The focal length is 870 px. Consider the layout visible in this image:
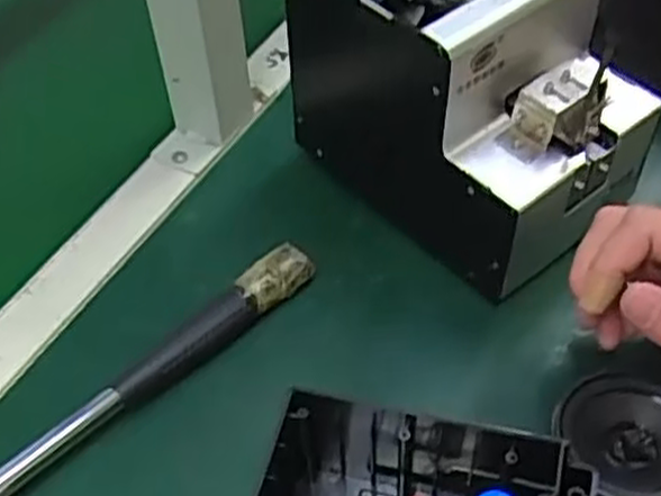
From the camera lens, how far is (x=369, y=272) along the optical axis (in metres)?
0.517

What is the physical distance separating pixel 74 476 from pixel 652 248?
0.299m

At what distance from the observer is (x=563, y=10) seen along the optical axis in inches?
18.32

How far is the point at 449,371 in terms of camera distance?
0.485m

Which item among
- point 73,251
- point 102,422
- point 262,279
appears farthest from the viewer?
point 73,251

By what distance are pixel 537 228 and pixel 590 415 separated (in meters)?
0.105

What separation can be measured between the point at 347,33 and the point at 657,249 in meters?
0.235

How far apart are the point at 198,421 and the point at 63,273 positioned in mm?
153

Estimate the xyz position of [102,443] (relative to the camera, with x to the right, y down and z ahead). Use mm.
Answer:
(-117, 101, 444)

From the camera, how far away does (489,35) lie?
0.434 m

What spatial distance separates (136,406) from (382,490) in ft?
0.452

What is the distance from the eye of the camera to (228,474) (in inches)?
17.34

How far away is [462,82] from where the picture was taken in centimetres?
43.9

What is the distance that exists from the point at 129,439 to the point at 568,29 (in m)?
0.317

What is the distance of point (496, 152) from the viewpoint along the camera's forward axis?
0.470m

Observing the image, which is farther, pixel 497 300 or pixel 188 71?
pixel 188 71

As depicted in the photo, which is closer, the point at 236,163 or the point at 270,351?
the point at 270,351

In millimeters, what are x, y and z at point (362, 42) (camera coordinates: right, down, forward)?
(20, -127, 560)

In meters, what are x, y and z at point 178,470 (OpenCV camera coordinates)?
(-0.078, 0.114, 0.439)

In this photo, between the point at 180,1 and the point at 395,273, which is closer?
the point at 395,273

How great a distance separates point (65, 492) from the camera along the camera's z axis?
43.0 cm

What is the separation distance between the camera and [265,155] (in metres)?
0.579

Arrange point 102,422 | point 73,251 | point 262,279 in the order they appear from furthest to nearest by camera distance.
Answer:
1. point 73,251
2. point 262,279
3. point 102,422
